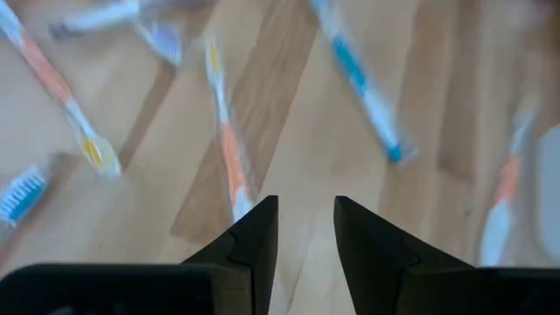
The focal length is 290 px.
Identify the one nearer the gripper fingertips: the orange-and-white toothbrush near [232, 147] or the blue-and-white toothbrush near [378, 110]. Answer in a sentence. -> Relative to the fingertips, the closer of the orange-and-white toothbrush near [232, 147] and the blue-and-white toothbrush near [378, 110] is the orange-and-white toothbrush.
